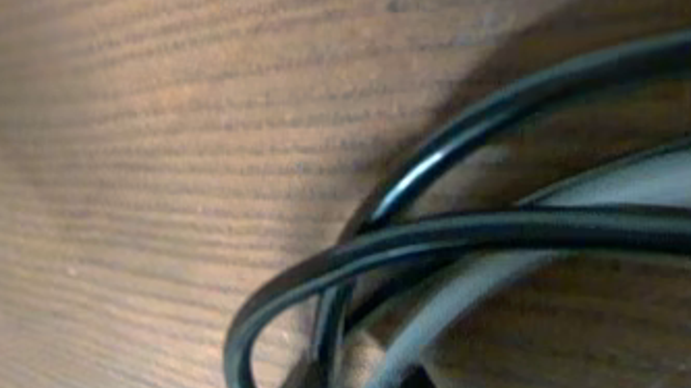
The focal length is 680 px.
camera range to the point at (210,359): 0.137 m
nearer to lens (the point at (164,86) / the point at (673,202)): the point at (673,202)
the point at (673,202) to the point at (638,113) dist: 0.010 m
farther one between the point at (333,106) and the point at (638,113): the point at (333,106)
